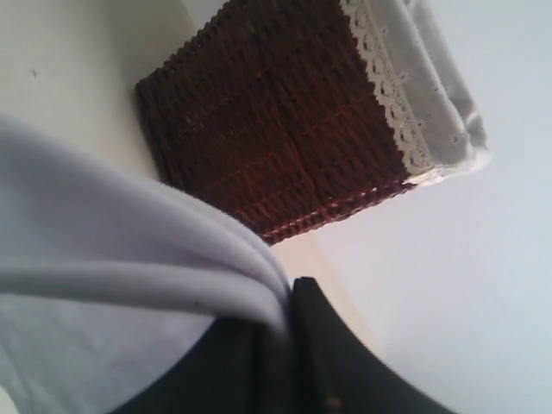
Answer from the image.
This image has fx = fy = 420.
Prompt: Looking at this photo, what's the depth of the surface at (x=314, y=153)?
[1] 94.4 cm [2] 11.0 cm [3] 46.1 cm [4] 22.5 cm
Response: 3

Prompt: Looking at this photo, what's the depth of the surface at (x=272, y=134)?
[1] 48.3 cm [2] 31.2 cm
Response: 1

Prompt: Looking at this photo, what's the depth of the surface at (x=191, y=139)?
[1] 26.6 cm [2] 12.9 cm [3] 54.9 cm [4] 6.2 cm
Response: 3

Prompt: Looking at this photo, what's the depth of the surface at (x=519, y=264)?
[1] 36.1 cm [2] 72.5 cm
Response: 2

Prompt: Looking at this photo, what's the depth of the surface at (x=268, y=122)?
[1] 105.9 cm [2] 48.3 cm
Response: 2

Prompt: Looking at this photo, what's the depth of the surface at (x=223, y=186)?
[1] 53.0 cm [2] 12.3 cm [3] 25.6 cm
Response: 1

